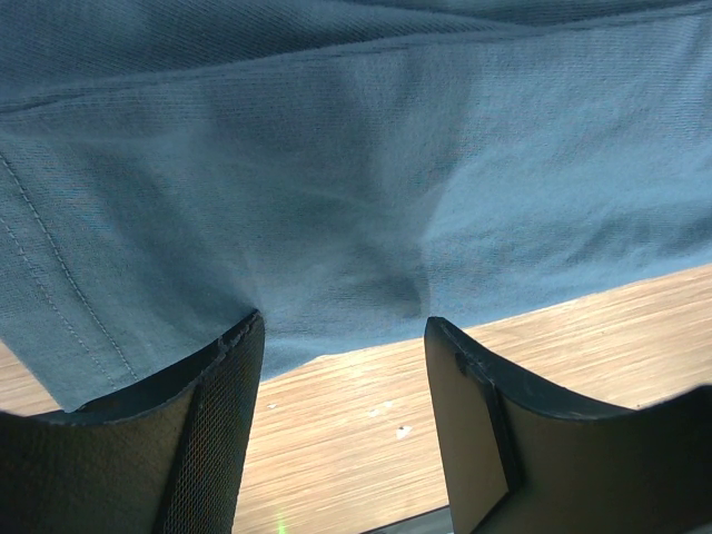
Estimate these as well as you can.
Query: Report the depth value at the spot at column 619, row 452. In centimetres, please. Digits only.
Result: 4.8
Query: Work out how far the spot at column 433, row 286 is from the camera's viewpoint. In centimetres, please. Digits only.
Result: 15.7
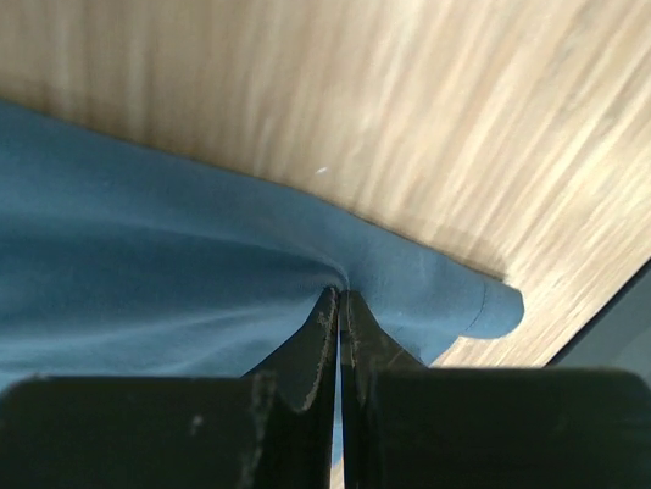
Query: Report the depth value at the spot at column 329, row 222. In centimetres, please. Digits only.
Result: 14.7
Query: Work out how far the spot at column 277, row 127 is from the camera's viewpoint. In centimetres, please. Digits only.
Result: 13.0
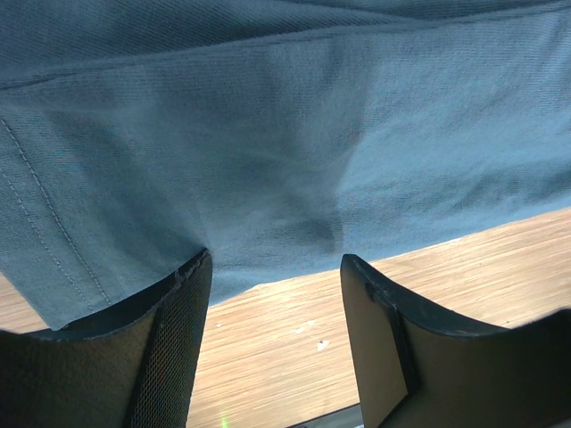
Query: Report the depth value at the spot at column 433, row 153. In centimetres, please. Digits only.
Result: 13.7
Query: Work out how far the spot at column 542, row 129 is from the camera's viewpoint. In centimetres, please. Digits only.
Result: 14.3
